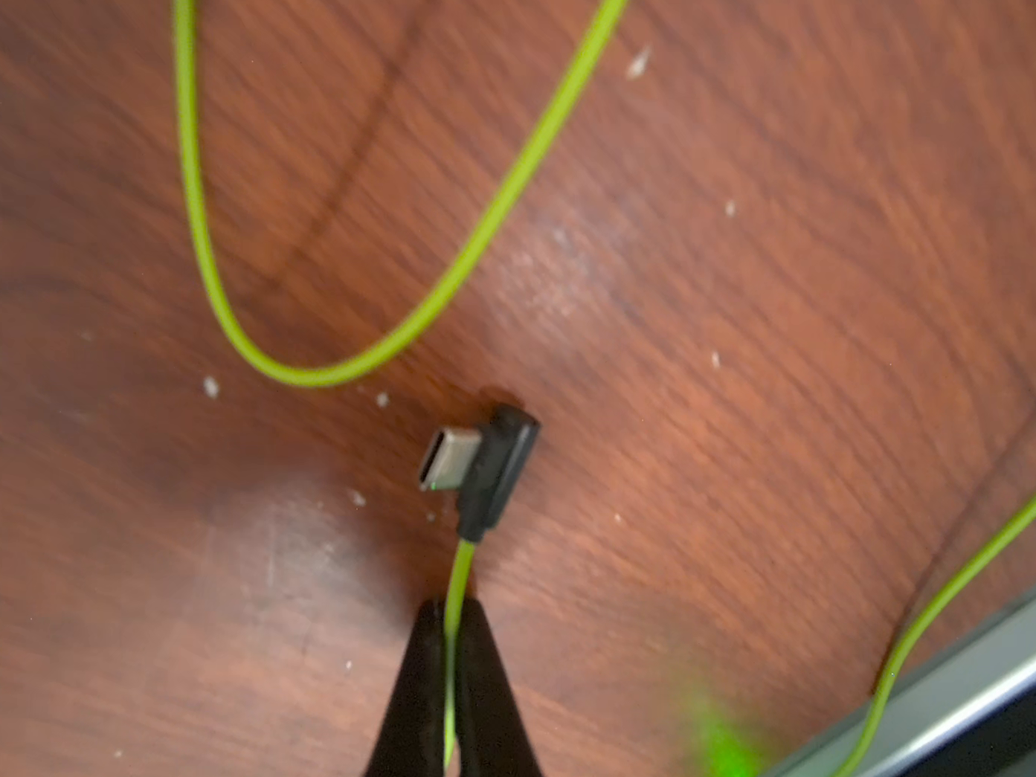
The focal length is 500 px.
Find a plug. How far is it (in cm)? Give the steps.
Position in the image: (475, 459)
Endpoints: (430, 445), (515, 484)
Size in pixels = √((515 − 430)² + (484 − 445)²) = 94 px
Real size ≈ 1.4 cm
Depth = focal length × real size / size in pixels = 500 × 1.4 / 94 = 7.4 cm
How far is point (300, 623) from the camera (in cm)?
9.0
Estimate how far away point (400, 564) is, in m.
0.088
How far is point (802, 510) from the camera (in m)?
0.098
